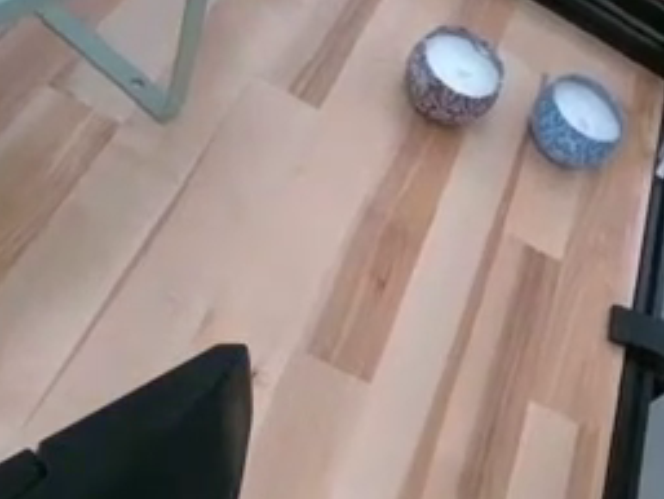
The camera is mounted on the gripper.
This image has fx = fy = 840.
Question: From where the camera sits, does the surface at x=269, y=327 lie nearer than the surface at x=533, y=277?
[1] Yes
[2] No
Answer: 1

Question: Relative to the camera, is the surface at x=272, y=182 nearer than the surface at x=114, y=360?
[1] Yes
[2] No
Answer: 2

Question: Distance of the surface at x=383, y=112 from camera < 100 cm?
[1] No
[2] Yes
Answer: 2

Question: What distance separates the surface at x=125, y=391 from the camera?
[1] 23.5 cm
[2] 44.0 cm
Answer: 2

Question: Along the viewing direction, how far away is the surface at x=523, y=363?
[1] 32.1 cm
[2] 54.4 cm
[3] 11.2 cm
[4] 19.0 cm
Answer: 2

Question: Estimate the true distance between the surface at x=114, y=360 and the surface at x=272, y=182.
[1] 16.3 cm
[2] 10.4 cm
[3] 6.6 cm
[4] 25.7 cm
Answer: 1

